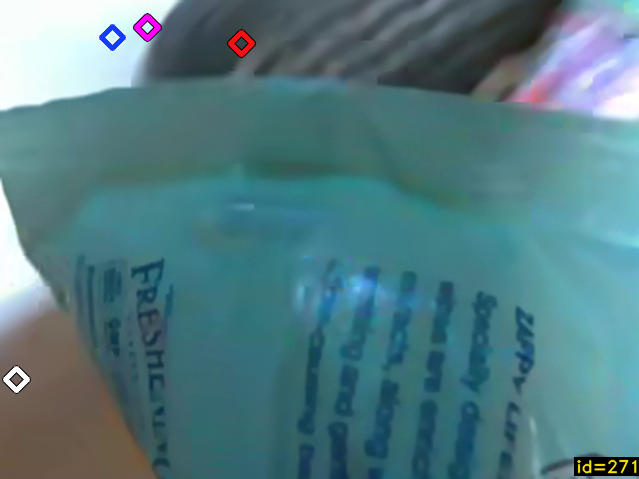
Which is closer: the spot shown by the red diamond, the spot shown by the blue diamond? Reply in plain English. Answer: Out of the spot shown by the red diamond and the spot shown by the blue diamond, closest to the camera is the spot shown by the red diamond.
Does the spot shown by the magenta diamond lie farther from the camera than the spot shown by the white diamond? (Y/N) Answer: N
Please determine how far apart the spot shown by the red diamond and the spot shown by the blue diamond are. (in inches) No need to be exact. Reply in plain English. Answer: Measured in 3D, the distance from the spot shown by the red diamond to the spot shown by the blue diamond is 5 in.
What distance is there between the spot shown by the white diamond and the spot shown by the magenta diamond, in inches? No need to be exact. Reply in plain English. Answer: distance from the spot shown by the white diamond to the spot shown by the magenta diamond is roughly 15 in
